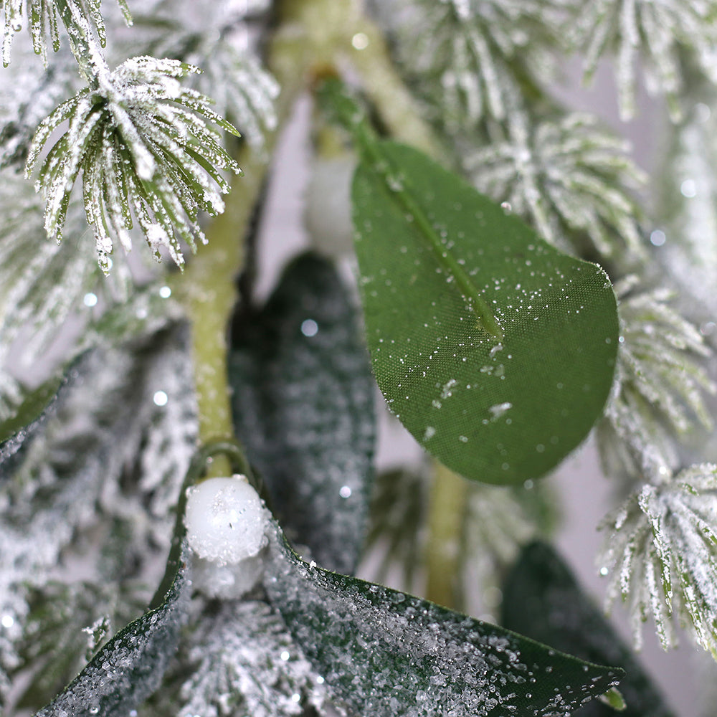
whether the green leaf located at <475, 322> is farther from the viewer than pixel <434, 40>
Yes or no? No
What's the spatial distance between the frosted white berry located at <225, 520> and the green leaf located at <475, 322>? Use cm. 3.9 centimetres
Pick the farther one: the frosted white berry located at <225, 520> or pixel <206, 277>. Pixel <206, 277>
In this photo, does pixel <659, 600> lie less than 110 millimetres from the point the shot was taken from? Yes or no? No
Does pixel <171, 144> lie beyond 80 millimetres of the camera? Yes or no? Yes
